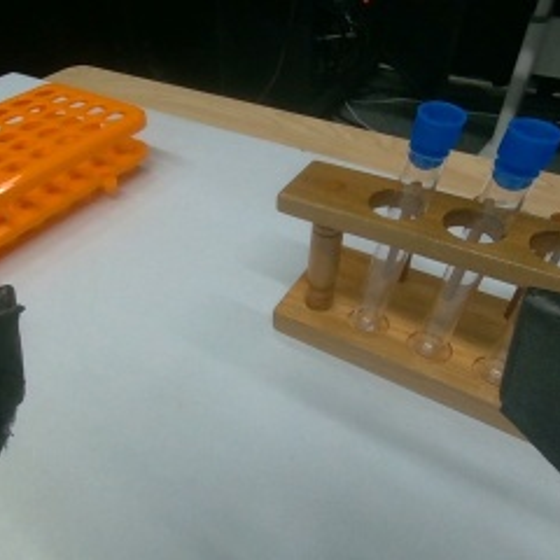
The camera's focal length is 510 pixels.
**Which direction of camera yaw, left or right, would take the blue cap located at (535,136) farther from the middle of the image?**
Left

**If the blue cap located at (535,136) were pushed to the left in the image, would it end up nearer the photo's centre?**
Yes

